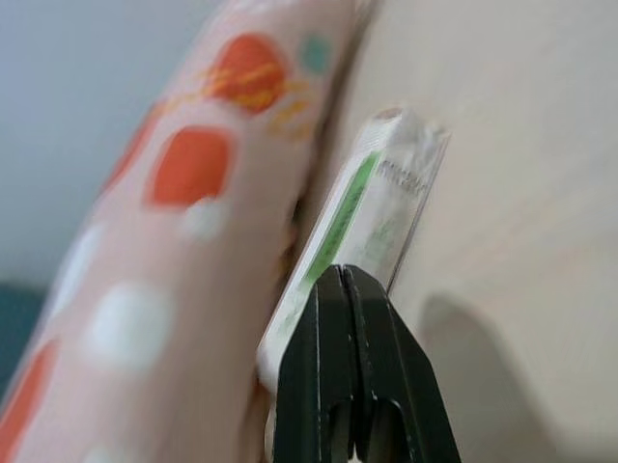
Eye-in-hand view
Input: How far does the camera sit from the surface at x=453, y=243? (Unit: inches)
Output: That's 6.2 inches.
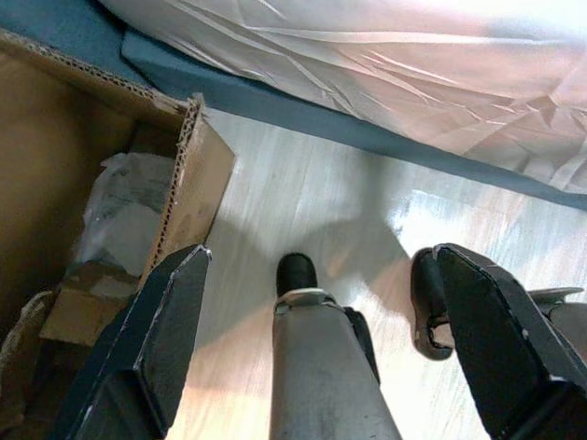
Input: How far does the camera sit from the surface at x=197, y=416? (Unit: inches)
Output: That's 26.1 inches.
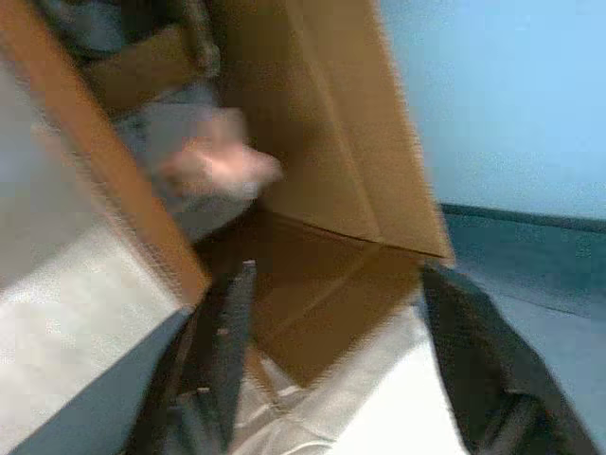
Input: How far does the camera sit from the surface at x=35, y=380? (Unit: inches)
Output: That's 19.4 inches.
